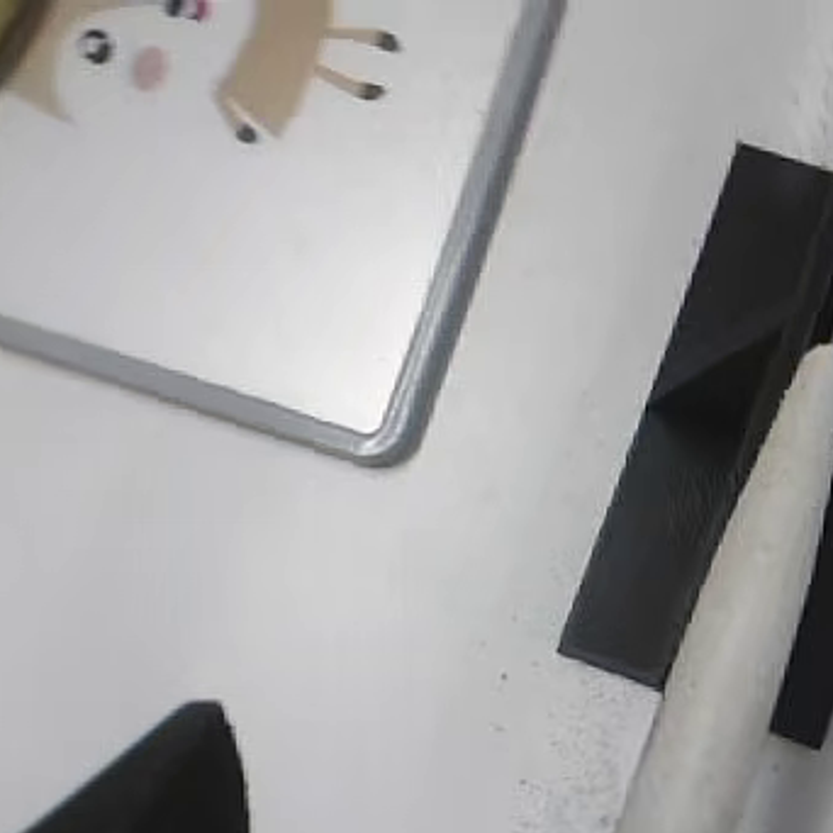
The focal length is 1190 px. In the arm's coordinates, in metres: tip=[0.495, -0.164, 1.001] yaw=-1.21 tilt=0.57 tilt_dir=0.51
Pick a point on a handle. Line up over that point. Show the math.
Handle: at (688, 802)
Spot straight below the gripper: (639, 730)
Offset right in the image ≈ 0.012 m
Offset up in the image ≈ -0.008 m
Image right, in the arm's axes = (cos(yaw), sin(yaw)) = (cos(-1.21), sin(-1.21)) = (0.353, -0.936)
Image up, in the arm's axes = (-sin(yaw), cos(yaw)) = (0.936, 0.353)
Move = offset right × image right + offset up × image up = 0.012 × (0.353, -0.936) + (-0.008) × (0.936, 0.353) = (-0.003, -0.014) m
New position = tip + move = (0.495, -0.164) + (-0.003, -0.014) = (0.492, -0.178) m
Length of the move = √((-0.003)² + (-0.014)²) = 0.014 m
Already lined up (within 0.02 m)? 0.014 < 0.02, so yes
